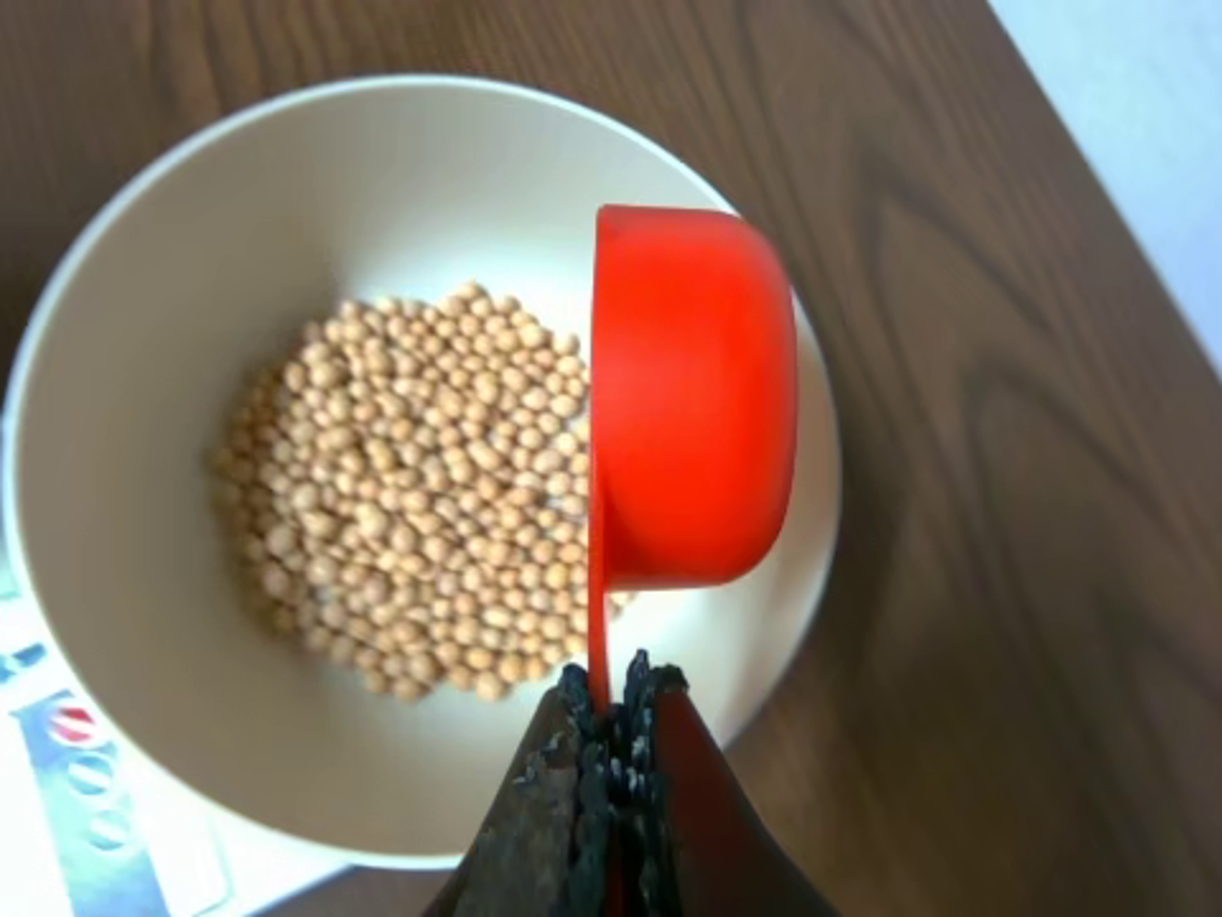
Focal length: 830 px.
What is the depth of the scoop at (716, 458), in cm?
11.1
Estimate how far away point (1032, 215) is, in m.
0.344
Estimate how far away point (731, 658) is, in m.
0.179
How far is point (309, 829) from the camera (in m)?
0.146
